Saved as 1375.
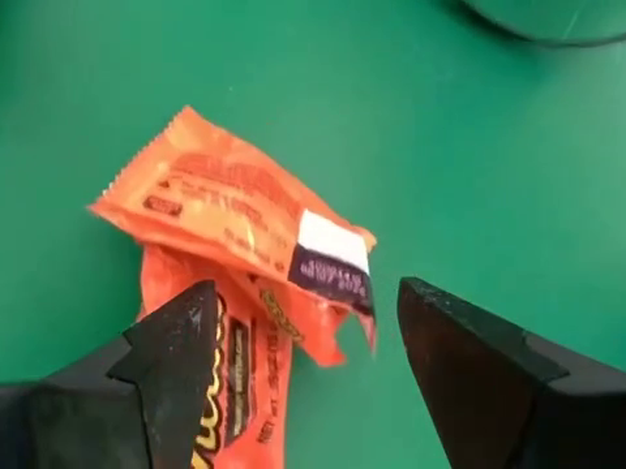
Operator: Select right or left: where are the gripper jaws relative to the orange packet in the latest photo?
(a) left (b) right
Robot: (b)
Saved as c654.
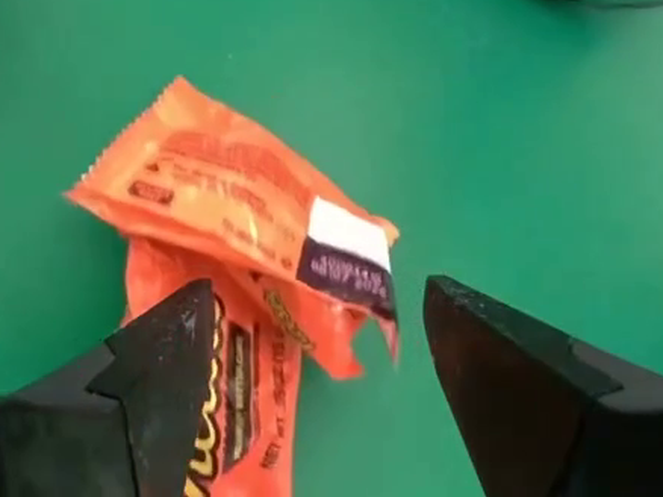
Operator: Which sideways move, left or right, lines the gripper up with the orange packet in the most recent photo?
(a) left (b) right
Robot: (a)
